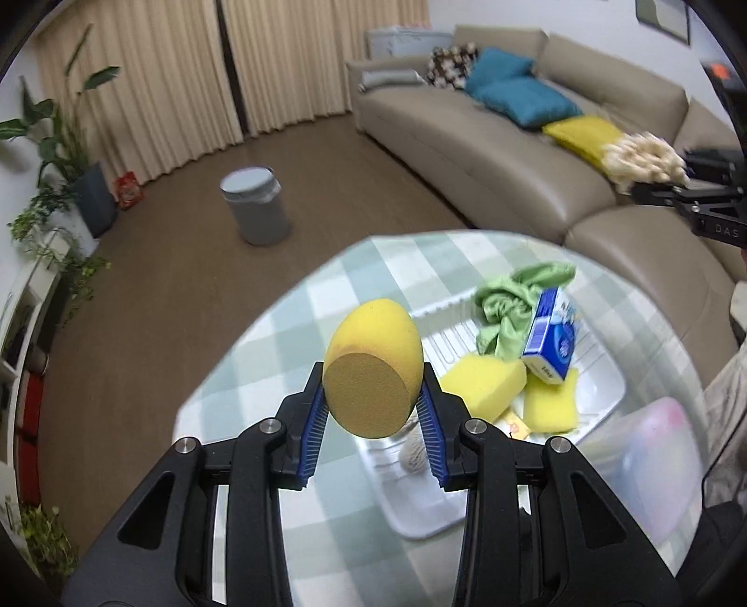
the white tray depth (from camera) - 23 cm
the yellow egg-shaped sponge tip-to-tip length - 5 cm
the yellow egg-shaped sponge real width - 3 cm
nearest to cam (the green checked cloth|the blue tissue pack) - the blue tissue pack
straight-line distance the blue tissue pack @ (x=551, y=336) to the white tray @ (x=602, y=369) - 11 cm
